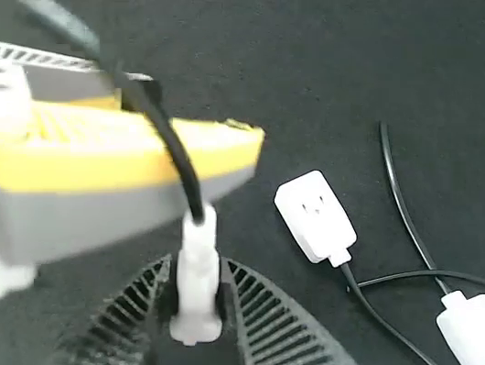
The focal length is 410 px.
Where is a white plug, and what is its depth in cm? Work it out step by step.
Pixel: (196, 275)
Opposite edges: (177, 274), (219, 274)
Apparent size = 219 - 177 = 42 px
Physical size ≈ 1.3 cm
Distance = focal length · physical size / apparent size = 410 · 1.3 / 42 = 12.7 cm
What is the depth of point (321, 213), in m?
0.228
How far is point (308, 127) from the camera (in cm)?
27.4
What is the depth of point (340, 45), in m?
0.304
